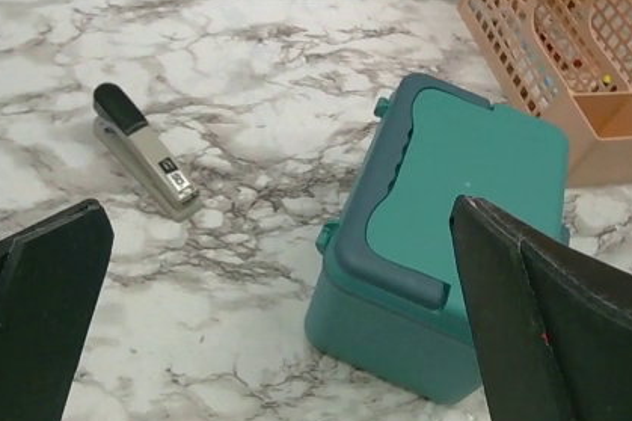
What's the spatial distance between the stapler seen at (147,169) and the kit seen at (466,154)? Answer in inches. 11.3 inches.
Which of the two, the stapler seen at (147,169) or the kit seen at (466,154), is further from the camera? The stapler.
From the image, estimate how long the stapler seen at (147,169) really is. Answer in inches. 5.8 inches.
